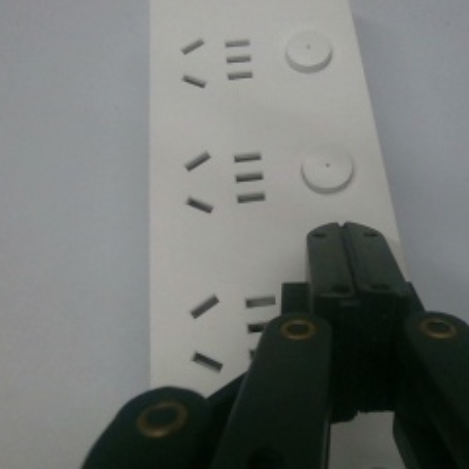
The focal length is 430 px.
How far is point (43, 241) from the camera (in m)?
0.144
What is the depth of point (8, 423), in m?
0.125
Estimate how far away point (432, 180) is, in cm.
15.3
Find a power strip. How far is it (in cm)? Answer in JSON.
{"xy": [268, 165], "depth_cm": 12.0}
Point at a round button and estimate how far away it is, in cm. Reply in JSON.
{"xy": [307, 45], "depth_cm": 13.2}
